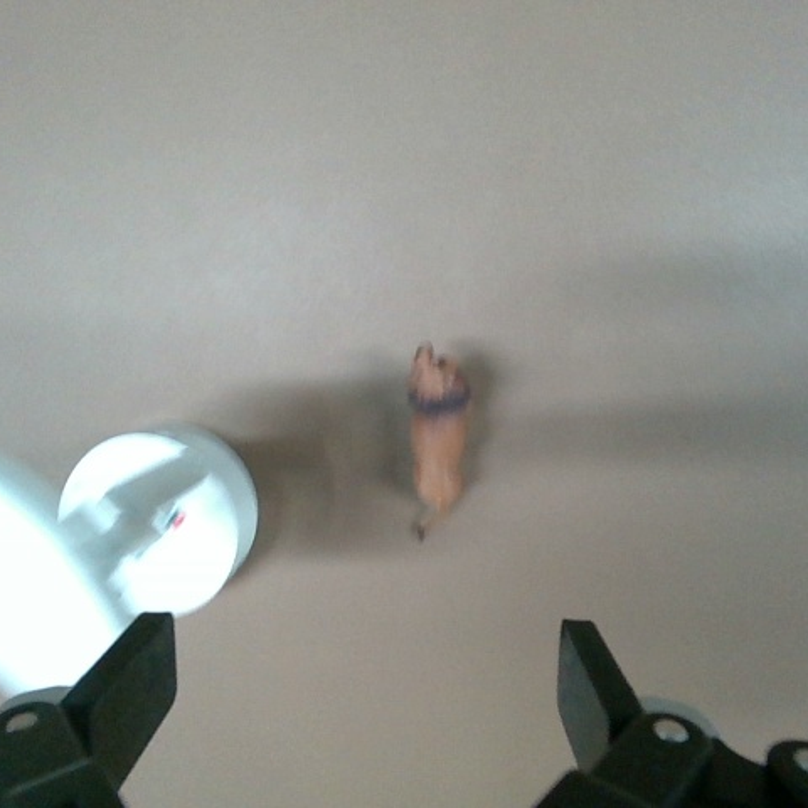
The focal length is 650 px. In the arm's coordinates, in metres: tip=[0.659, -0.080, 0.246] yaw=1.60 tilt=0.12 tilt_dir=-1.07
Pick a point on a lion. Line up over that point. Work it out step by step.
Lion: at (438, 441)
Spot straight below the gripper: (428, 472)
Error right in the picture ≈ 0.006 m
Error up in the picture ≈ 0.019 m
Picture right, in the arm's axes = (cos(yaw), sin(yaw)) = (cos(1.60), sin(1.60)) = (-0.029, 1.000)
Picture up, in the arm's axes = (-sin(yaw), cos(yaw)) = (-1.000, -0.029)
Move = error right × picture right + error up × picture up = 0.006 × (-0.029, 1.000) + 0.019 × (-1.000, -0.029) = (-0.019, 0.005) m
Target = tip + move = (0.659, -0.080) + (-0.019, 0.005) = (0.640, -0.075) m
Length of the move = √((-0.019)² + 0.005²) = 0.01965 m
Already lined up (within 0.02 m)? 0.01965 < 0.02, so yes
